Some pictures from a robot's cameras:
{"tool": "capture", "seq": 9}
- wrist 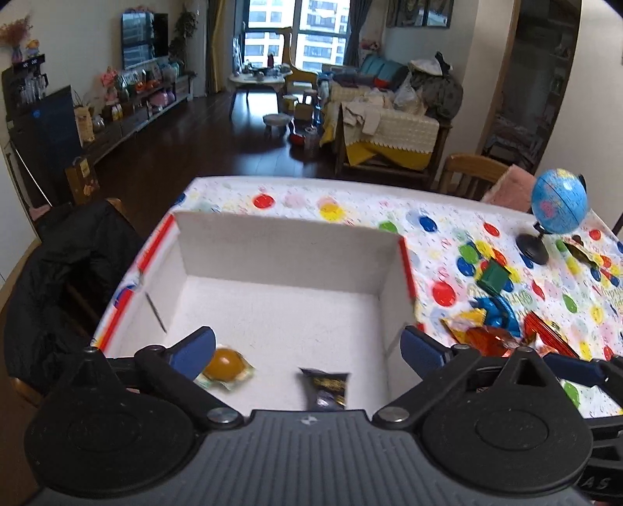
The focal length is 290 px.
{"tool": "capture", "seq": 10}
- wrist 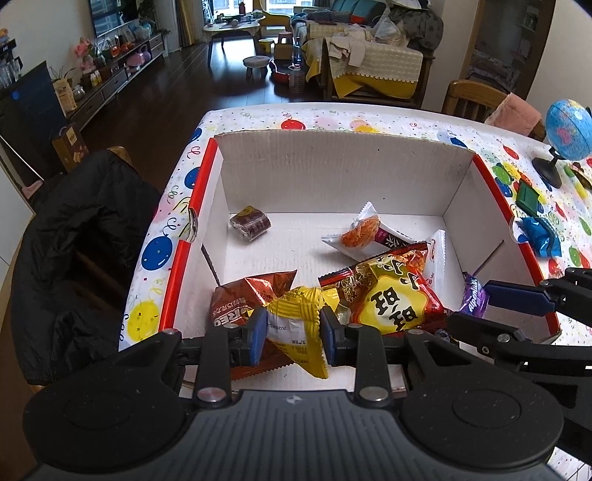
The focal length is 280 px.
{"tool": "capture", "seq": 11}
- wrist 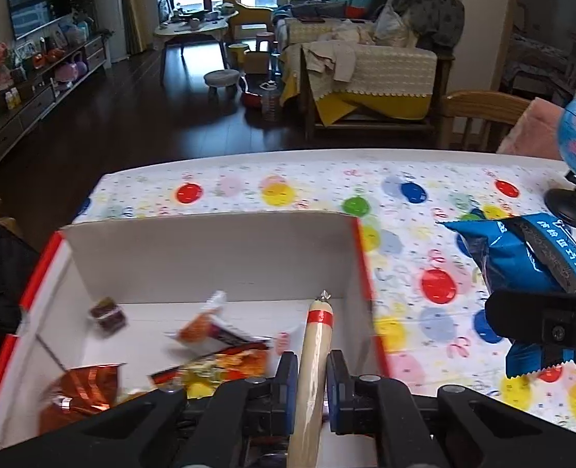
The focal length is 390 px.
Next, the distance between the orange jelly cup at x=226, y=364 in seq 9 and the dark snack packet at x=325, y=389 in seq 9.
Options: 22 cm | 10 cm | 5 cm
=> 10 cm
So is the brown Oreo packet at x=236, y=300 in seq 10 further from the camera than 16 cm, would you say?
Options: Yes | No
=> Yes
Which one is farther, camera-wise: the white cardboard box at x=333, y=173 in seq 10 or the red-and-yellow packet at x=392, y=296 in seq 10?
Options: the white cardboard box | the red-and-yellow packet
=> the white cardboard box
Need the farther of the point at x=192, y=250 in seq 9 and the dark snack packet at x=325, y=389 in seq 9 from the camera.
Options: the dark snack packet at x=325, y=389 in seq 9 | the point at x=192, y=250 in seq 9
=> the point at x=192, y=250 in seq 9
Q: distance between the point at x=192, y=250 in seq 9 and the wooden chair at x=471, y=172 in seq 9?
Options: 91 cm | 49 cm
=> 91 cm
